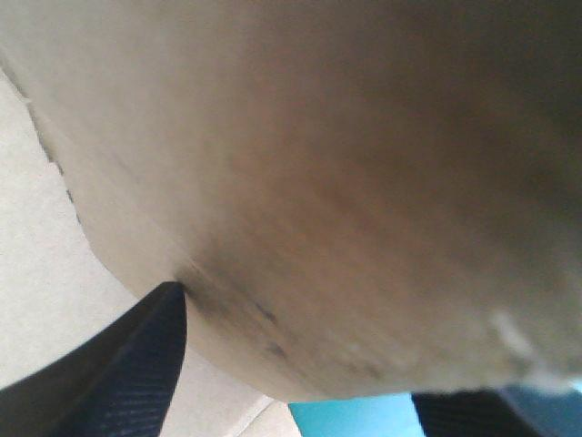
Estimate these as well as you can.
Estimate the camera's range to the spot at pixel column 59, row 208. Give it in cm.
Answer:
20.5 centimeters
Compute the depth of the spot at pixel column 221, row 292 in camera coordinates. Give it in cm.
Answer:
11.6 centimeters
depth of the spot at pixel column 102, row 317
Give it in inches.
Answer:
7.9 inches
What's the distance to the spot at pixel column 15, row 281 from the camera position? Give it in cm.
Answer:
20.2 centimeters
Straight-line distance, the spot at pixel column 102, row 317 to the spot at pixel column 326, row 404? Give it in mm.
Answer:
105 millimeters
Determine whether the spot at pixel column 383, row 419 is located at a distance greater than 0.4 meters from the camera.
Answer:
no
